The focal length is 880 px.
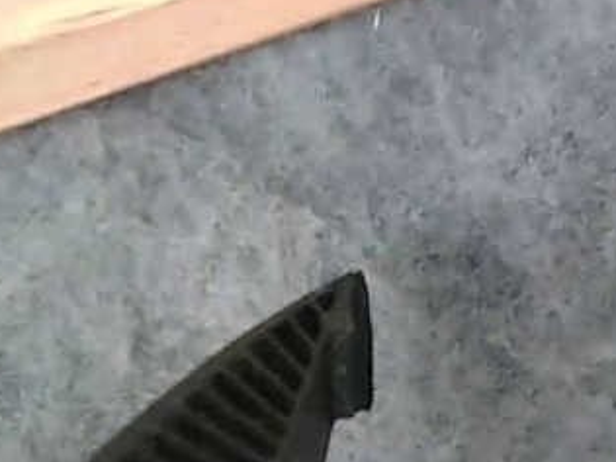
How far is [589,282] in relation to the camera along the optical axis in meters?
0.152

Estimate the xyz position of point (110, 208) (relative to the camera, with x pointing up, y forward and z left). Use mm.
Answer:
(4, 148, 31)

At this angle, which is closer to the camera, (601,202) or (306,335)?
(306,335)

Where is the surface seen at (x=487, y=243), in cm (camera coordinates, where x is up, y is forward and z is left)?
(-0.2, 15.0, -3.1)

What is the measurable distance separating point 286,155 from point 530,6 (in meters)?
0.048

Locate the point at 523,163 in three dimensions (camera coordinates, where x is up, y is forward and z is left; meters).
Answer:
(0.011, 0.147, -0.037)

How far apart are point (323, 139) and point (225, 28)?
0.024 meters

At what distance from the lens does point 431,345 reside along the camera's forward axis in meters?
0.154

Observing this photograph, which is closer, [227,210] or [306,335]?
[306,335]

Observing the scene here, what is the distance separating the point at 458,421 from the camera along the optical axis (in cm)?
15.6

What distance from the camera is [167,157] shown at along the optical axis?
0.481 ft

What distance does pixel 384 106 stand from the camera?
14.5 cm

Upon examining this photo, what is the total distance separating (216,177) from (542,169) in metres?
0.055

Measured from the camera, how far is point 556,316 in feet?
0.502

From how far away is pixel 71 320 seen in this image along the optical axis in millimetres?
152

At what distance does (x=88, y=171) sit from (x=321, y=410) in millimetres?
59

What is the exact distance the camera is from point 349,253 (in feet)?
0.493

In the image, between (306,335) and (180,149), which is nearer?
(306,335)

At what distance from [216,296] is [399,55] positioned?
0.165ft

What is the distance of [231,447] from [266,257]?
2.16 inches

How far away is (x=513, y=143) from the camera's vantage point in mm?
146
